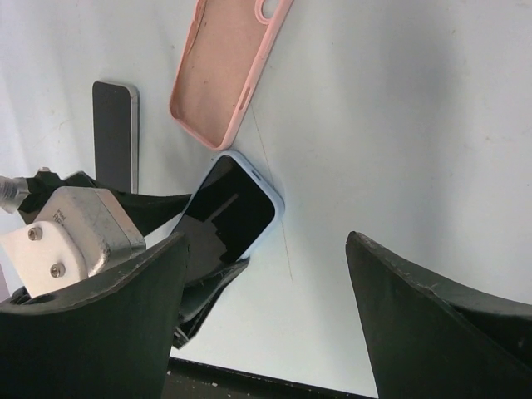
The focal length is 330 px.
Q: how much to nudge the hand left or right for the phone seen at (231, 212)
In inches, please. No need to be exact.
A: Should be 1 inch left.
Q: Could you work out how far sideways the hand has to go to line up with the black slab seen at (113, 137)? In inches, please. No need to be exact.
A: Estimate: 6 inches left.
Q: Relative to my gripper, is the case seen at (220, 70) on the left or the right?
A: The answer is left.
Q: How much reach is still needed along the approach axis to get level with the case seen at (220, 70)? In inches, please. No need to be exact.
A: 7 inches.
Q: how far in front of the tool tip is the black slab seen at (113, 137), along the approach
In inches, please. No need to be exact.
A: Around 8 inches forward.
Q: Would a 8 inches advance of the TCP along its approach vector fall short of the phone seen at (231, 212)? (yes/no)
A: no
